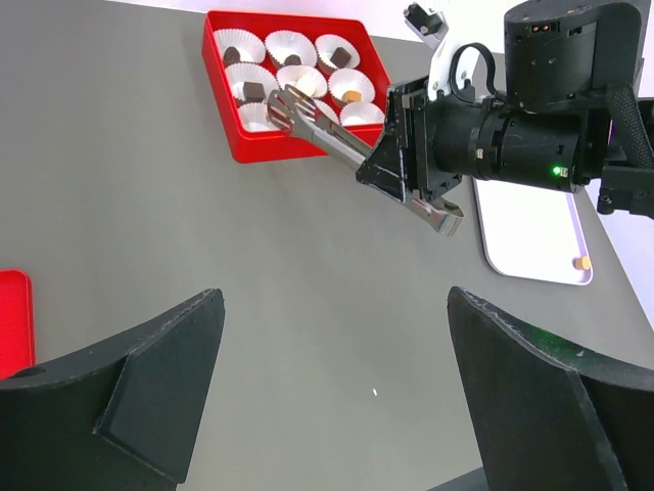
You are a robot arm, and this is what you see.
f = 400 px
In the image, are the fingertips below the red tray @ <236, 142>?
yes

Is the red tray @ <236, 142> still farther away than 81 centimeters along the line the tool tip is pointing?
no

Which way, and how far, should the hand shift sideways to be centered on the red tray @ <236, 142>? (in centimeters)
12.4 centimeters left

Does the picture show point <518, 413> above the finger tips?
no

